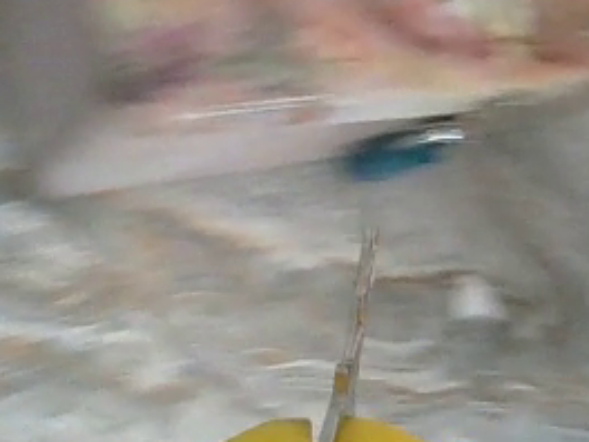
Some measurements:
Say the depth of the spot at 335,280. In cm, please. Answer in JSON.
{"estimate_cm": 30.7}

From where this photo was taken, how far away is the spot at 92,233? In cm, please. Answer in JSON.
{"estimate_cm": 26.6}

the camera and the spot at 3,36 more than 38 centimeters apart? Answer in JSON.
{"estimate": false}

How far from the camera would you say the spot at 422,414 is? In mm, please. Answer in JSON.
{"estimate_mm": 314}

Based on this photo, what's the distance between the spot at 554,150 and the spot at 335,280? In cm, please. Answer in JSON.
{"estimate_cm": 13.4}

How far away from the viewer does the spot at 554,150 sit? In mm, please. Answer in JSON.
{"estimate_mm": 380}

